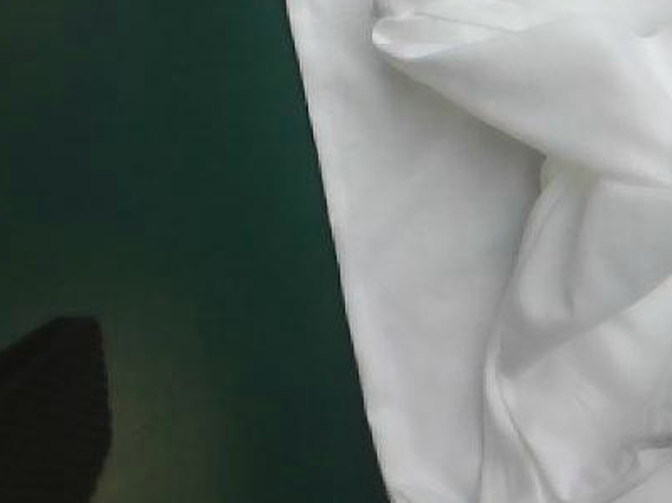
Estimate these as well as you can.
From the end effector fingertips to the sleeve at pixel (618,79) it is 154 mm.
